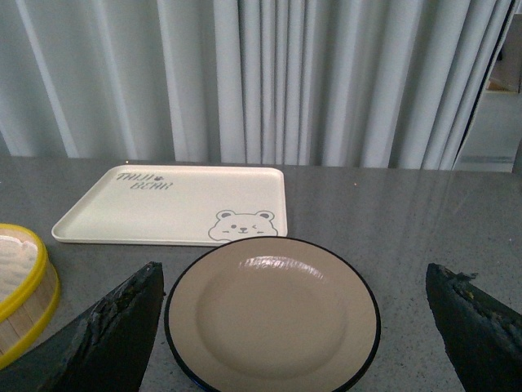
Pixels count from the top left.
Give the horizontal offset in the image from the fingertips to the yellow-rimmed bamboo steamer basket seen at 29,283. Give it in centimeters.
25.6 to the left
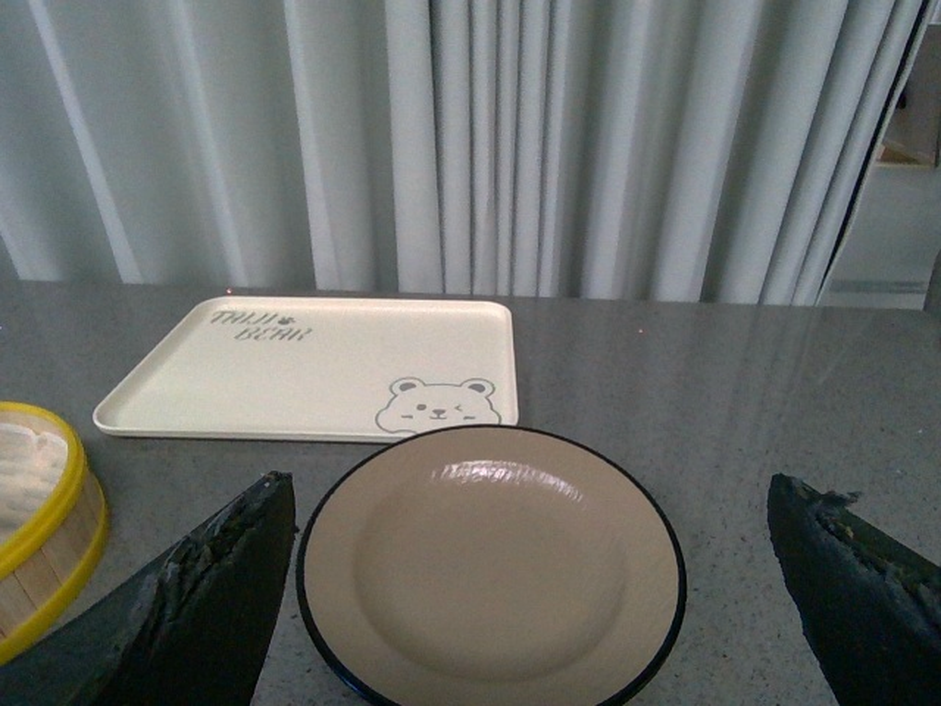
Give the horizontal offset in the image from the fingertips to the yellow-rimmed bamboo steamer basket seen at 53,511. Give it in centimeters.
25.6 to the left
